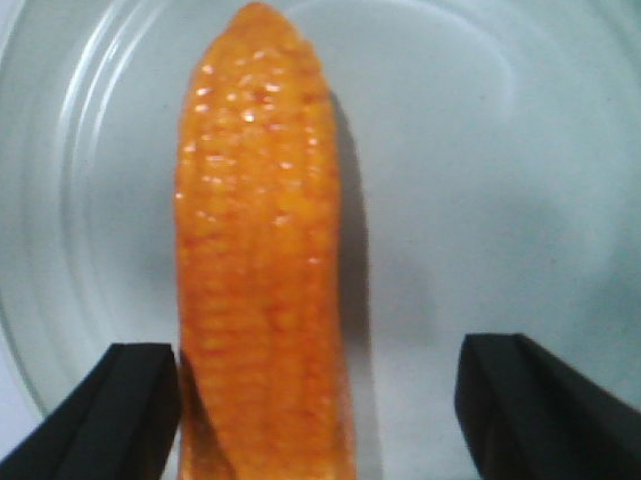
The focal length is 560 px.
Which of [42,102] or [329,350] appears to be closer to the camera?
[329,350]

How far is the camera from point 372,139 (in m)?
0.145

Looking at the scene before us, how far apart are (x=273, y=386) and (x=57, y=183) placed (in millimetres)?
92

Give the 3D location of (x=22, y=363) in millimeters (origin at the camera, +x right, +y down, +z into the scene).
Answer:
(-84, 35, 157)

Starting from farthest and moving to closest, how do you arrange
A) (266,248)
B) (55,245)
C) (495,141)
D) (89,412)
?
(55,245) → (495,141) → (266,248) → (89,412)

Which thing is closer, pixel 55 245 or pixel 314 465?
pixel 314 465

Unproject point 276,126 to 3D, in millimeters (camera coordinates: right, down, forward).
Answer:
(-9, -24, 117)

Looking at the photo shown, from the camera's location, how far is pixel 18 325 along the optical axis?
0.520 ft

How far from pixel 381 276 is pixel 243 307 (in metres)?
0.045

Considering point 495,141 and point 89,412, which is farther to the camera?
point 495,141

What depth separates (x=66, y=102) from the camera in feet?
0.514

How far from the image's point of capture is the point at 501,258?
140 millimetres

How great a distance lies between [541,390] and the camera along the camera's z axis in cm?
9.1

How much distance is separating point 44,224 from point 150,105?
47 mm

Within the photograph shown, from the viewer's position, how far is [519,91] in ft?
0.443

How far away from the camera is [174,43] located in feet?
0.496

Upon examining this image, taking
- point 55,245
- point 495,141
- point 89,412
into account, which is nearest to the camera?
point 89,412

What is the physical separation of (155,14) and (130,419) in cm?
10.9

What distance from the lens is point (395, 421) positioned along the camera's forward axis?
5.98 inches

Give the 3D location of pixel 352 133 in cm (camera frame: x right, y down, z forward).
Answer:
(0.8, -2.8, 14.6)

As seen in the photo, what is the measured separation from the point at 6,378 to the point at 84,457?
140 millimetres

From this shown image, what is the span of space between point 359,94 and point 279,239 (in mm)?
50

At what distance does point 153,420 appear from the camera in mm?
95
